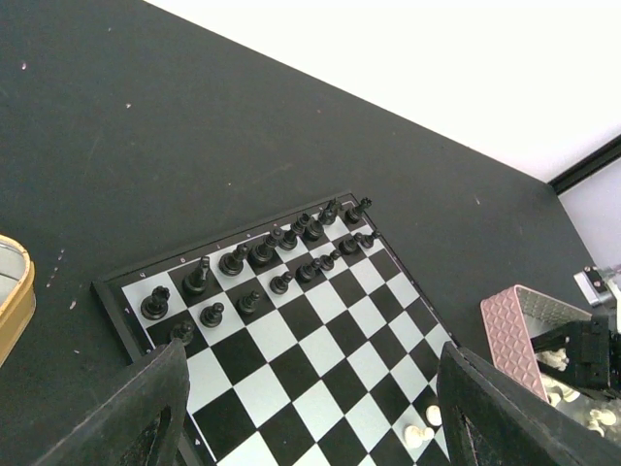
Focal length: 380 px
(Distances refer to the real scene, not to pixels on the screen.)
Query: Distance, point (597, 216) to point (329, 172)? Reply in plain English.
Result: From point (597, 216) to point (329, 172) it is 67.0cm.
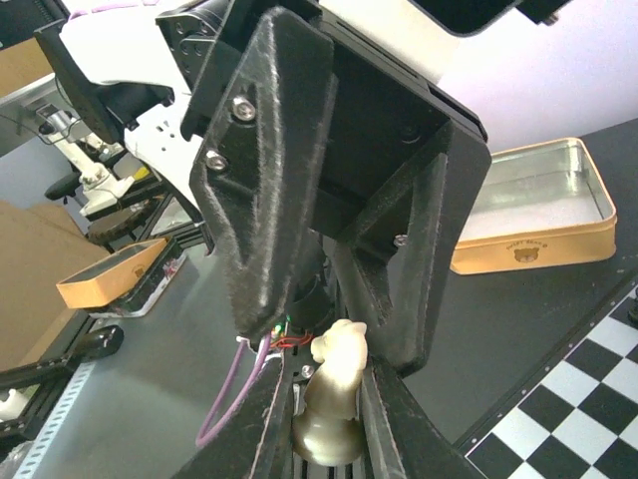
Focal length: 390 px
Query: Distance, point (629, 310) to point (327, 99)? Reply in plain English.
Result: From point (629, 310) to point (327, 99) it is 39.9cm.
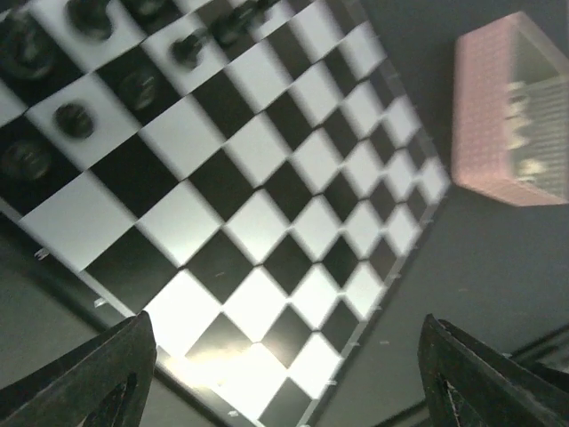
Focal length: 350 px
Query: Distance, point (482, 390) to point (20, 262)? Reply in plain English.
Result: From point (482, 390) to point (20, 262) it is 16.7cm.
